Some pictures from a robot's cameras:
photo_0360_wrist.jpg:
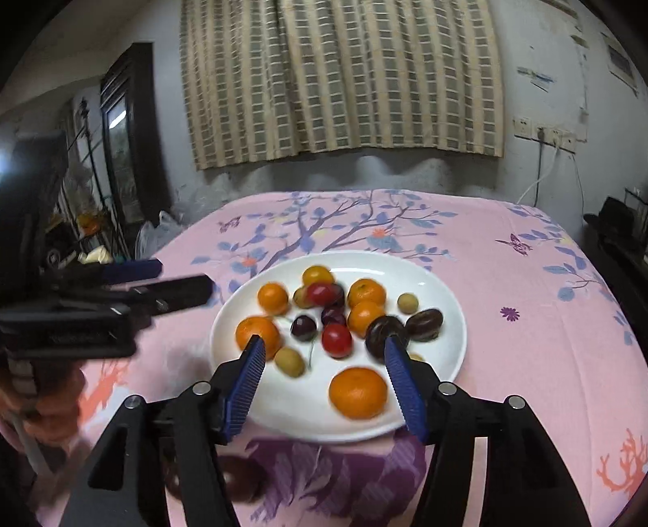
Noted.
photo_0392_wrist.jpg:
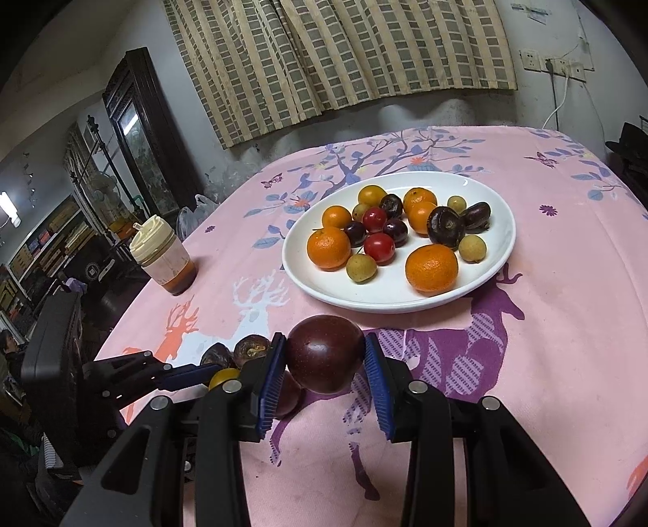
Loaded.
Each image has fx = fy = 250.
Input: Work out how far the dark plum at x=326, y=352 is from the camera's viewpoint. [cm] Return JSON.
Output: {"result_cm": 11.1}
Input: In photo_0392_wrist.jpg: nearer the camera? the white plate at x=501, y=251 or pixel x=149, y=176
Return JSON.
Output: {"result": "white plate at x=501, y=251"}
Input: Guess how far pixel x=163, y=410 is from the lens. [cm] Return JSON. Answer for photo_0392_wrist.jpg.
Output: {"result_cm": 5.9}
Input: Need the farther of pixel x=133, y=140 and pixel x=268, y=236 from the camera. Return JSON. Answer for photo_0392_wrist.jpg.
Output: {"result": "pixel x=133, y=140"}
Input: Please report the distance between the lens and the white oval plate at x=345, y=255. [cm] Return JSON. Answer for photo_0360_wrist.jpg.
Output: {"result_cm": 34.0}
